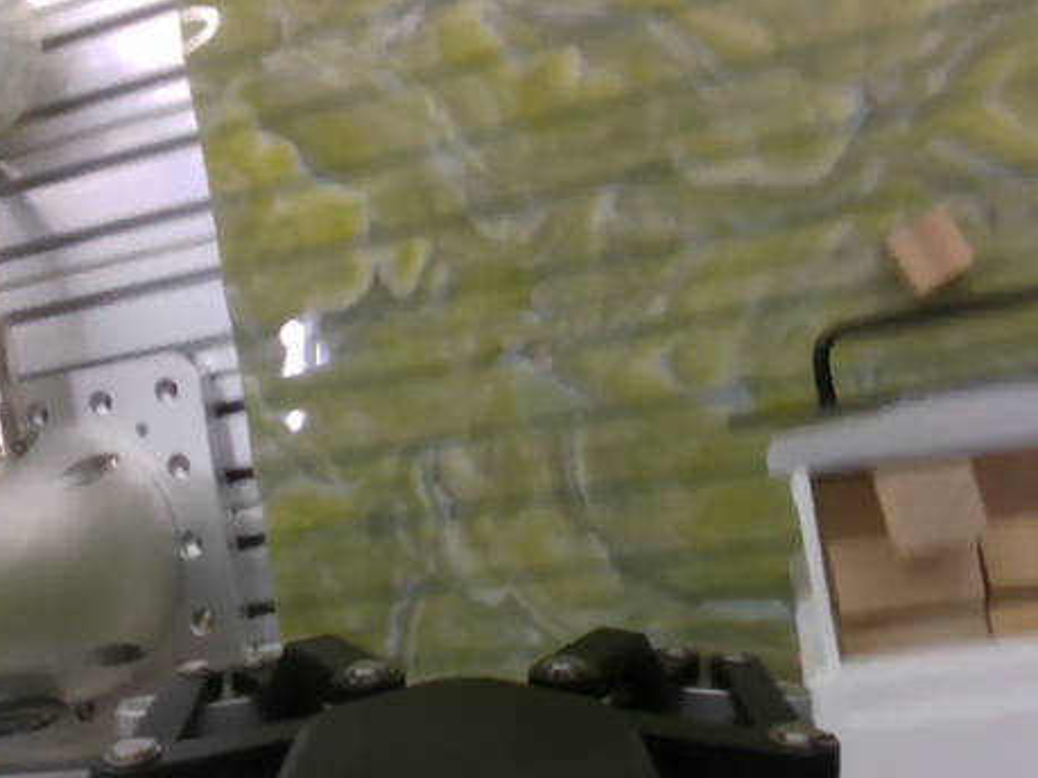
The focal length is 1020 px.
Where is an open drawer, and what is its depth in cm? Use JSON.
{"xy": [987, 541], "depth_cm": 35.7}
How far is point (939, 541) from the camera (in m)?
0.335
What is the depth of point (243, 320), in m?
0.602
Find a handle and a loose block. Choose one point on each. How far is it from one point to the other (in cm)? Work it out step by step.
Handle: at (1007, 301), depth ~ 49.4 cm
Loose block: at (930, 249), depth ~ 47.6 cm
Offset across the image ~ 5.0 cm
Depth offset = 49.4 - 47.6 = 1.8 cm
Straight-line distance = sqrt(offset across the image**2 + depth offset**2) = sqrt(5.0**2 + 1.8**2) = 5.3 cm
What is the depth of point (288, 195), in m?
0.592
